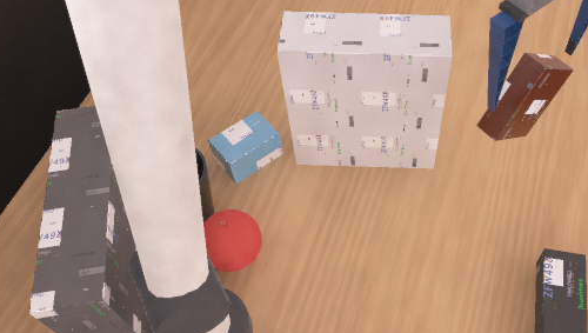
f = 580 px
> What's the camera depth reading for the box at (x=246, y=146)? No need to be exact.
0.74 meters
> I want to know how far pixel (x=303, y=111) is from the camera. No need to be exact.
0.68 meters
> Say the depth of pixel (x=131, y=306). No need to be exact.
0.59 meters
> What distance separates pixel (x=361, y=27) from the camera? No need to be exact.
0.62 meters
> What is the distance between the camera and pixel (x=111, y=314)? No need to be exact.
0.55 meters
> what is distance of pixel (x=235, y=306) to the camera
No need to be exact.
0.63 meters
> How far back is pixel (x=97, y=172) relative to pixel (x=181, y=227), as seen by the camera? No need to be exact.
0.17 meters
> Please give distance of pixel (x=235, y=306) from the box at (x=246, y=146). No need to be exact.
0.21 meters
